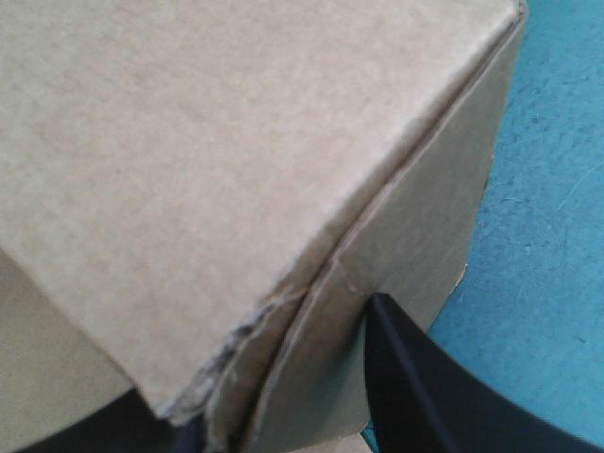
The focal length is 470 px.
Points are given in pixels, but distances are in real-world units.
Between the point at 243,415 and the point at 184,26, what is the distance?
79mm

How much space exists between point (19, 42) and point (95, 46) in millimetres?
19

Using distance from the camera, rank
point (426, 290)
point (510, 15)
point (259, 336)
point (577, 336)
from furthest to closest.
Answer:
point (577, 336), point (426, 290), point (510, 15), point (259, 336)

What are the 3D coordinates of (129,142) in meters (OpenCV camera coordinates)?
(-0.032, -0.012, 0.088)

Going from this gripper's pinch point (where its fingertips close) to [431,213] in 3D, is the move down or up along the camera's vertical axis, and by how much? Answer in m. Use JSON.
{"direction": "up", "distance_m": 0.030}

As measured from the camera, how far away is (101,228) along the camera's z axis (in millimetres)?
81

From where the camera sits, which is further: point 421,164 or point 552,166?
point 552,166

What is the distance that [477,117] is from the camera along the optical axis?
4.33 inches

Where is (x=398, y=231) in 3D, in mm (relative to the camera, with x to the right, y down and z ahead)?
(21, 6, 102)

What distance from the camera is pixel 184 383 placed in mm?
68

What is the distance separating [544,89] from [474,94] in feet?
0.681

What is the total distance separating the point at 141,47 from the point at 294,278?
0.199 ft

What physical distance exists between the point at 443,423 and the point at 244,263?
3.7 centimetres

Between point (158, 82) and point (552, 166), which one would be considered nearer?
point (158, 82)

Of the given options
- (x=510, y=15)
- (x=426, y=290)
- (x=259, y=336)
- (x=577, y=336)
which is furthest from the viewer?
(x=577, y=336)

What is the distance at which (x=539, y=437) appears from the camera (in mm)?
62

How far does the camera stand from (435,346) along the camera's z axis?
92 millimetres

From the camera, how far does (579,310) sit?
231 mm

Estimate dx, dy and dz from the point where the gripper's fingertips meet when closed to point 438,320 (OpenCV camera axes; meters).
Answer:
(0.071, 0.029, 0.126)

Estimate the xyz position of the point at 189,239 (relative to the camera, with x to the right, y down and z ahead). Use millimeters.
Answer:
(-19, 6, 78)

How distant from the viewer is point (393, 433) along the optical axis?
0.092 m

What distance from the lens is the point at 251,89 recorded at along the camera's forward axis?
9.0 centimetres

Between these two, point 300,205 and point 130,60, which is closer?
point 300,205

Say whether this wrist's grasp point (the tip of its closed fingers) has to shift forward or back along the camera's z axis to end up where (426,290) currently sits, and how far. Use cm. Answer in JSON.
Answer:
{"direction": "forward", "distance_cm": 5.2}

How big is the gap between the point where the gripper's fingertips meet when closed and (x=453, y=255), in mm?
90

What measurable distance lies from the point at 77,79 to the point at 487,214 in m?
0.221

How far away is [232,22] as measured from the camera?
9.9cm
